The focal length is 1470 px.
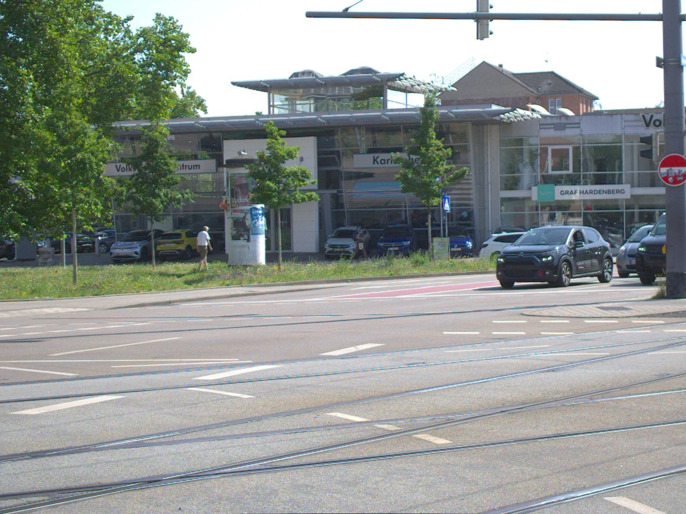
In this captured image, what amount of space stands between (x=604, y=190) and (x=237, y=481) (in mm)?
69068

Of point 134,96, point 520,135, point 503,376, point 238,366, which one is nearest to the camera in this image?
point 503,376

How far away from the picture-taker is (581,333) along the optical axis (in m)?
20.7

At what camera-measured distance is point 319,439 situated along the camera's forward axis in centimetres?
1089

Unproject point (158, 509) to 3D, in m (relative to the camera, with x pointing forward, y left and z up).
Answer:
(8.27, 1.03, -1.41)

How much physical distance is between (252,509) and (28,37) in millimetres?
43848

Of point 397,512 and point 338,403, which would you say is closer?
point 397,512

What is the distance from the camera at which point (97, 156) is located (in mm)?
39471

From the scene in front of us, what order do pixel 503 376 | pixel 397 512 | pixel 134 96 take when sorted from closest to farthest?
pixel 397 512 → pixel 503 376 → pixel 134 96

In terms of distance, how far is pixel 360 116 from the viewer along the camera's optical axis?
75.3 metres

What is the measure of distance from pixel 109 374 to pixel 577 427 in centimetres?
637

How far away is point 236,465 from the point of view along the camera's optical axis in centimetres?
969

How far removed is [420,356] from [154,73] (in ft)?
126

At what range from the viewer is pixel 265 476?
9.27 meters

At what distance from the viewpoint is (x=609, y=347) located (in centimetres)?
1813

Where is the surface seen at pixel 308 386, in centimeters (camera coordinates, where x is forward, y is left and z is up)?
(1439, 33, -126)

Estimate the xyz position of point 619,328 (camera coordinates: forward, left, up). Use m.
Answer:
(21.27, -4.01, -1.03)

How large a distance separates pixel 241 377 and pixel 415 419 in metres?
3.90

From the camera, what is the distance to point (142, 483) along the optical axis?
355 inches

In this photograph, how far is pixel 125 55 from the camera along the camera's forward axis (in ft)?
179

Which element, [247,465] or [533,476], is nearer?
[533,476]

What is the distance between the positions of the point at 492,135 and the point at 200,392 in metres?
65.4

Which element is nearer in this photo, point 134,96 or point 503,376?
point 503,376
